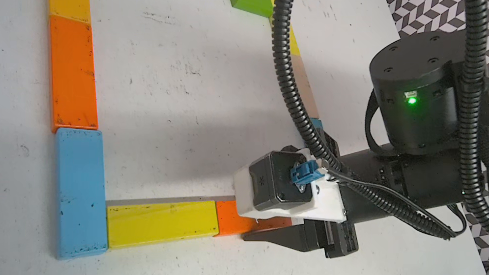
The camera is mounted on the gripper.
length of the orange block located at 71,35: 8.7 cm
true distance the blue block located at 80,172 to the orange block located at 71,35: 10.7 cm
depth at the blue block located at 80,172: 23.8 cm
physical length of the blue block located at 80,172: 8.4 cm
